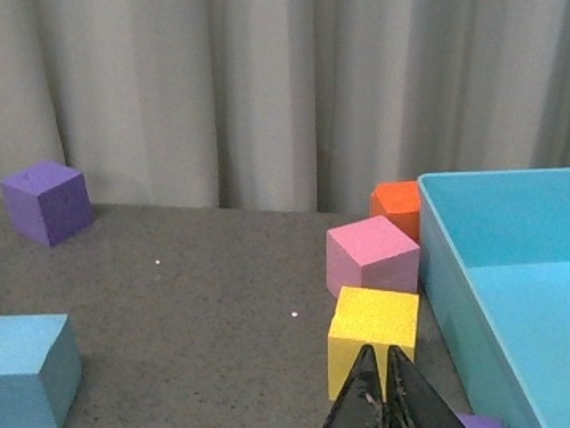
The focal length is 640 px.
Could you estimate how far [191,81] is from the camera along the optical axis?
650mm

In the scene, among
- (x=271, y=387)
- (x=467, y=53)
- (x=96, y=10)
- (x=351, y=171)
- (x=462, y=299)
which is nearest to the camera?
(x=462, y=299)

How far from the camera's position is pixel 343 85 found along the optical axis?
67.6 cm

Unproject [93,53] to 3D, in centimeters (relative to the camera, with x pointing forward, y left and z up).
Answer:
(66.0, 19.7, 16.5)

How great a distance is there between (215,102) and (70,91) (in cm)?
15.7

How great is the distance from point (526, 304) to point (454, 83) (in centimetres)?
26.5

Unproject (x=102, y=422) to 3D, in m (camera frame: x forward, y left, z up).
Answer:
(0.449, 0.128, -0.147)

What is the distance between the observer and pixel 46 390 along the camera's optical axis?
0.422 m

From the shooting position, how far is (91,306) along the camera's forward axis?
56.5 cm

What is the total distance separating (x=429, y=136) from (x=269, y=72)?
195 millimetres

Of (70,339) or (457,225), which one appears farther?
(457,225)

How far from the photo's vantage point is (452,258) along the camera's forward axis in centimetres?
44.4

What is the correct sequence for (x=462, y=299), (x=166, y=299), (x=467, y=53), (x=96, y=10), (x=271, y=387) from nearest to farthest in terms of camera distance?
(x=462, y=299), (x=271, y=387), (x=166, y=299), (x=96, y=10), (x=467, y=53)

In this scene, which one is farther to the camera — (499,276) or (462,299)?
(499,276)

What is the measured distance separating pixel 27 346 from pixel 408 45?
432 mm

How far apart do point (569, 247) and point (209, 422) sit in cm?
37.3

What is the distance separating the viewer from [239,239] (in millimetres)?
655

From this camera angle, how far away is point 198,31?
2.066 ft

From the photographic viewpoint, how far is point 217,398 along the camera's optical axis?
18.31 inches

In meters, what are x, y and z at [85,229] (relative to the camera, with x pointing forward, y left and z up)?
(0.678, 0.210, -0.017)

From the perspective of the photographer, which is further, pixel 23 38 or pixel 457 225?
pixel 23 38

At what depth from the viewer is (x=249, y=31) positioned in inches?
24.65

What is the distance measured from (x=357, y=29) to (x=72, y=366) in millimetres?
416
